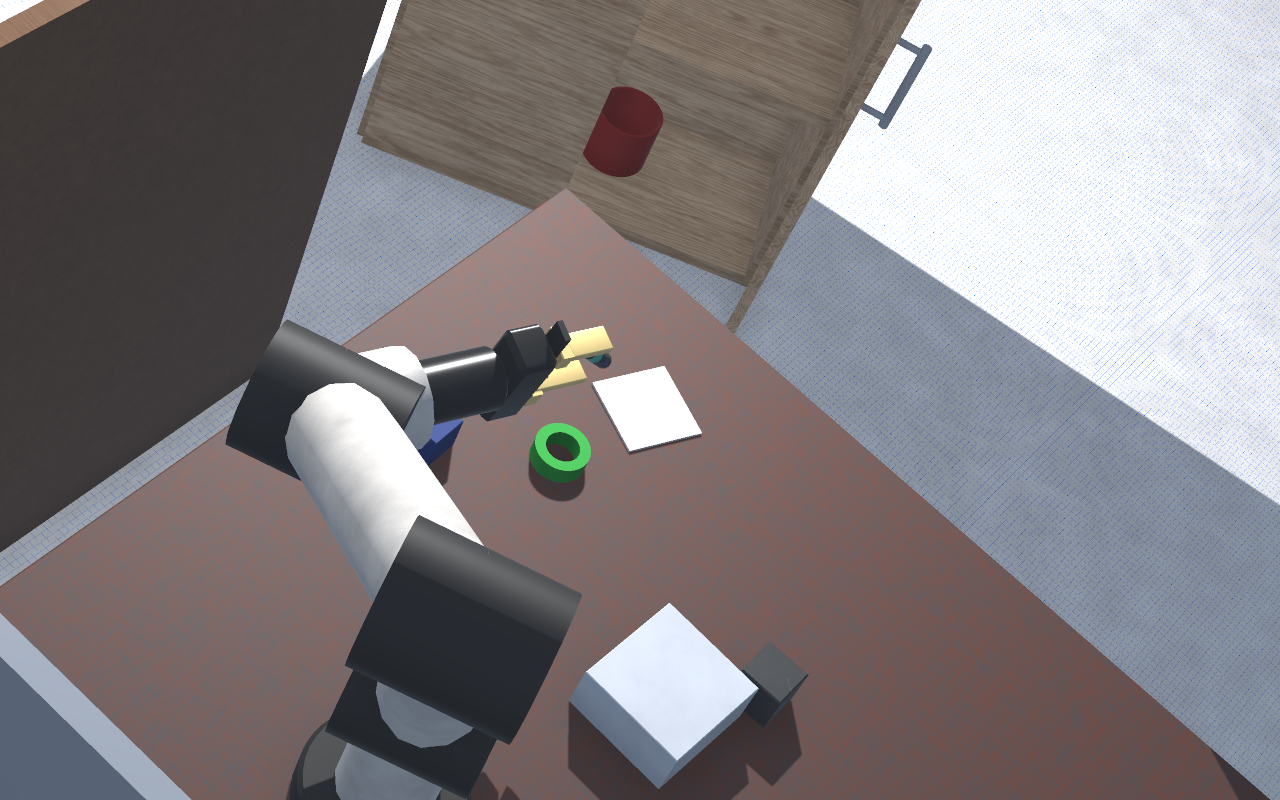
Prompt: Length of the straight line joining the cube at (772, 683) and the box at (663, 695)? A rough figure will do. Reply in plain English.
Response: Measured in 3D, the distance from the cube at (772, 683) to the box at (663, 695) is 11 centimeters.

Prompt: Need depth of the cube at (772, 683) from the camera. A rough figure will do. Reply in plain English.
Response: Along the camera's viewing axis, the cube at (772, 683) is 212 centimeters out.

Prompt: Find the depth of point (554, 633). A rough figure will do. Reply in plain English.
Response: From the viewpoint of this photo, point (554, 633) is 154 centimeters away.

